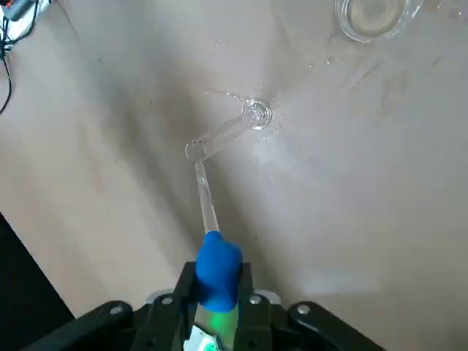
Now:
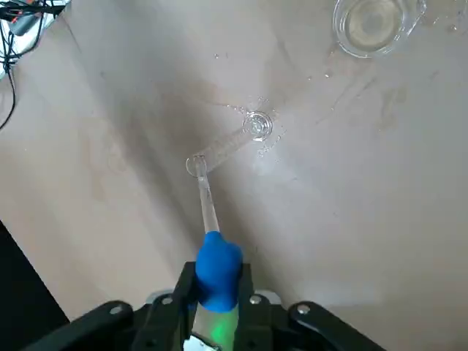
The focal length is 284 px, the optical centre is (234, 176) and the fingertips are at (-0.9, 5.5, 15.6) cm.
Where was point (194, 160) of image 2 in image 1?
[194, 146]
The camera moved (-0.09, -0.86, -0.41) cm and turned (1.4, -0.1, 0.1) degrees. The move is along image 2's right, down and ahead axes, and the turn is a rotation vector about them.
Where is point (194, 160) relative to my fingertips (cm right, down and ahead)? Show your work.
Match in image 1: (194, 146)
Lens distortion: small
Corrected for the turn = (194, 146) rotated by (-1.4, 0.1, -0.1) degrees = (195, 153)
Disparity in y = 153 − 160 = -7 px, too small to triangulate
Depth by eye ≈ 36.0 cm
Right of the camera = (x − centre x) × depth / focal length = (194 − 234) × 36.0 / 284 = -5.1 cm
Down from the camera = (y − centre y) × depth / focal length = (160 − 176) × 36.0 / 284 = -2.0 cm
Offset = (right, down, depth) − fingertips = (-5.1, -2.0, 36.0) − (-0.9, 5.5, 15.6) = (-4.2, -7.5, 20.4) cm
Between the fingers? no
